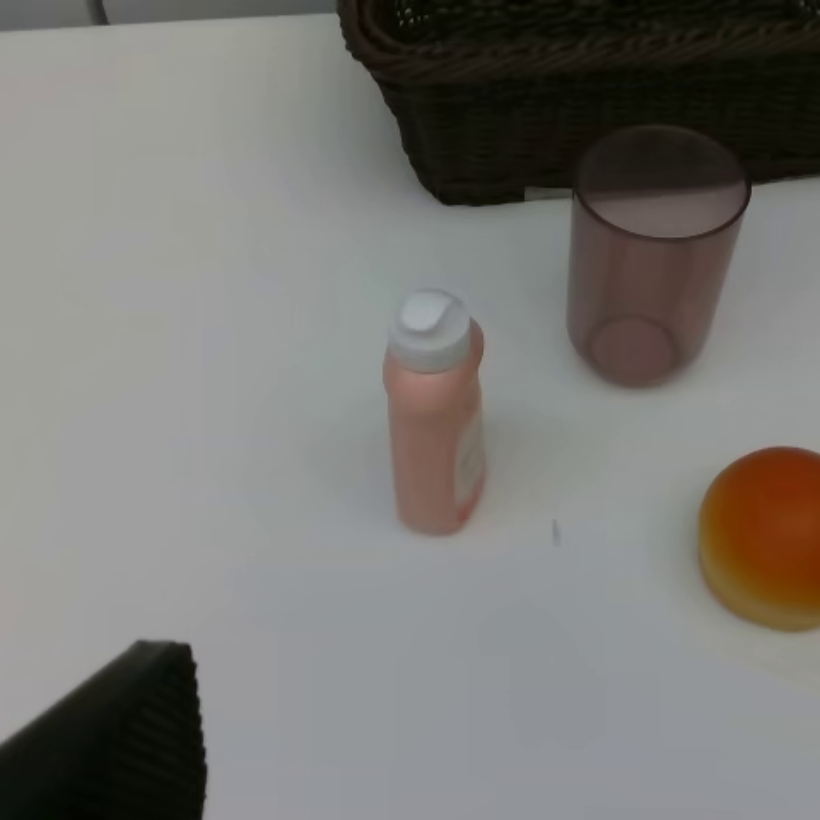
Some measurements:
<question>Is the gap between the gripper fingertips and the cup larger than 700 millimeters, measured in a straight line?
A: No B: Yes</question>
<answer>A: No</answer>
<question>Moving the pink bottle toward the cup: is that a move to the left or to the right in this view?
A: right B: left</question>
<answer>A: right</answer>
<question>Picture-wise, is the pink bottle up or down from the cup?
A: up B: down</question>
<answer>B: down</answer>
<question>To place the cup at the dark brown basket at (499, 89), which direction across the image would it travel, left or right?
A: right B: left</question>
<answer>B: left</answer>
